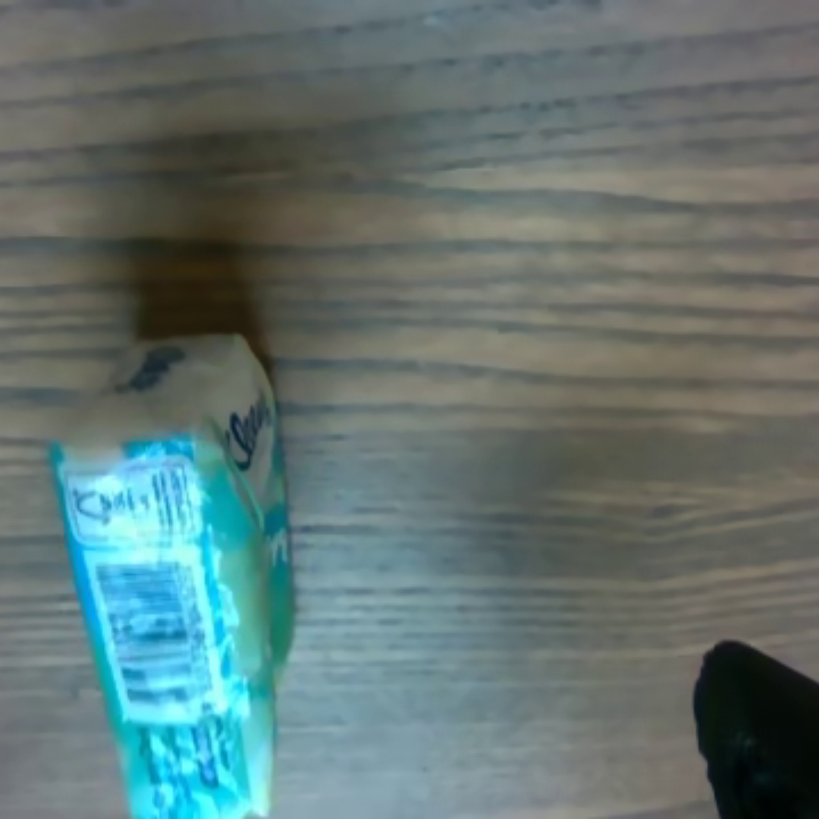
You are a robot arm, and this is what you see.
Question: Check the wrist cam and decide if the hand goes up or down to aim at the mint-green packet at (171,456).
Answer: Camera frame says up.

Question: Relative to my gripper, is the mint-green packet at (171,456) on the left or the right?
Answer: Pretty sure it's left.

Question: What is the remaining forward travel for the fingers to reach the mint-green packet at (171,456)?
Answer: That'd be 0.014 m.

